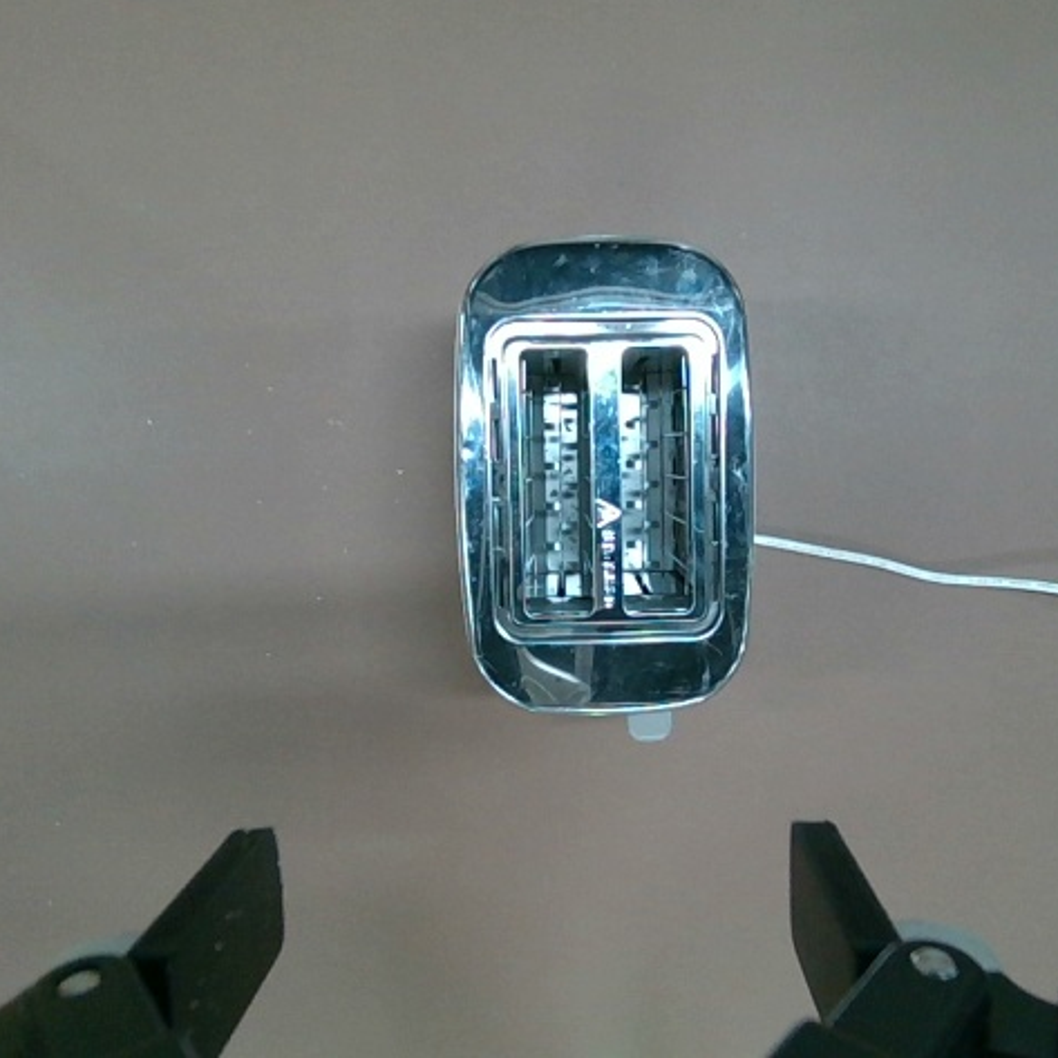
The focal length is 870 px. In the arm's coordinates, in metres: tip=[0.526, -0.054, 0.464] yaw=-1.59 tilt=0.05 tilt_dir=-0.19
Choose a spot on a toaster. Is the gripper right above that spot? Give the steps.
Toaster: pixel (605, 497)
Going straight down, the gripper lands at: (563, 598)
Offset right in the image: about 0.022 m
Offset up in the image: about 0.053 m
Image right, in the arm's axes = (cos(yaw), sin(yaw)) = (cos(-1.59), sin(-1.59)) = (-0.019, -1.000)
Image up, in the arm's axes = (-sin(yaw), cos(yaw)) = (1.000, -0.019)
Move = offset right * image right + offset up * image up = 0.022 * (-0.019, -1.000) + 0.053 * (1.000, -0.019) = (0.053, -0.023) m
New position = tip + move = (0.526, -0.054) + (0.053, -0.023) = (0.579, -0.077) m
Length of the move = sqrt(0.053^2 + (-0.023)^2) = 0.058 m
Lined up (within 0.02 m)? 0.058 >= 0.02, so no
